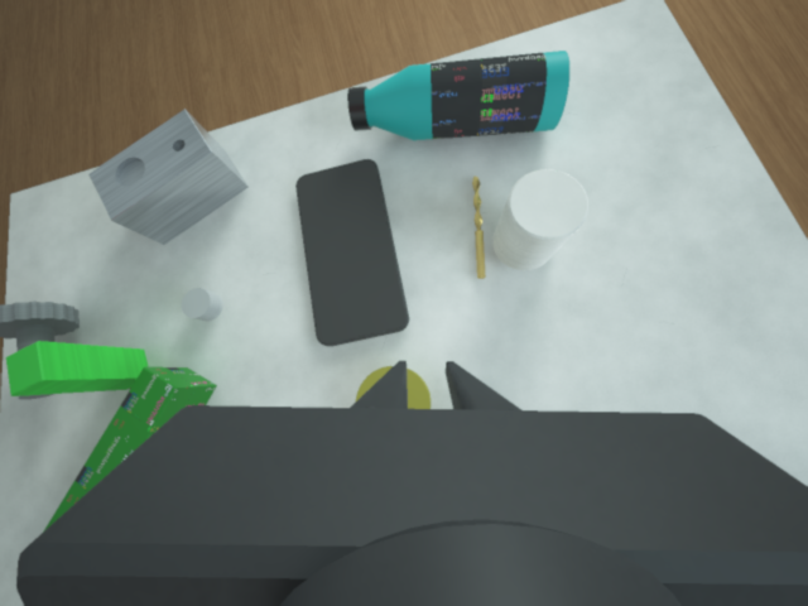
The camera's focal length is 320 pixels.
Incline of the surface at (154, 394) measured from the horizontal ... 0°
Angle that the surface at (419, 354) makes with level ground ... 0°
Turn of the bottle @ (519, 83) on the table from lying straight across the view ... 0°
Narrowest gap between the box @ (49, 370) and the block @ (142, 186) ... 9.0 centimeters
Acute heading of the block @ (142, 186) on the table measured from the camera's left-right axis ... 35°
